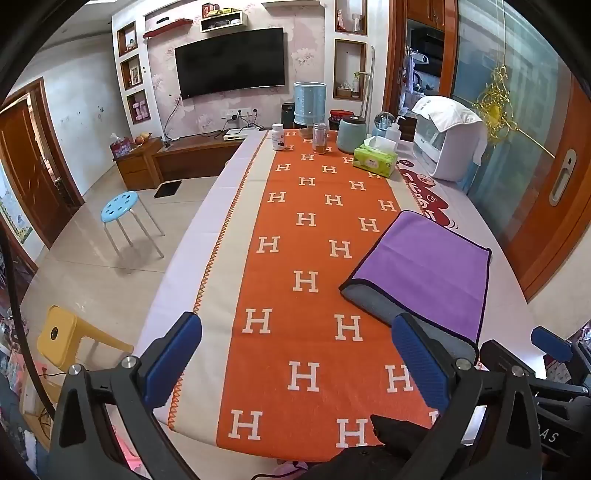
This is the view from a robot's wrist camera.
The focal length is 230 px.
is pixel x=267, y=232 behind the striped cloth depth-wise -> I can't see the striped cloth here.
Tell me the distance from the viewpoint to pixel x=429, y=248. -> 452 millimeters
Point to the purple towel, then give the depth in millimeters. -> x=432, y=266, 419 millimeters
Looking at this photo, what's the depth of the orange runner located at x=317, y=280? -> 412 millimeters
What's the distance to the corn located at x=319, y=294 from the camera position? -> I can't spot any corn.
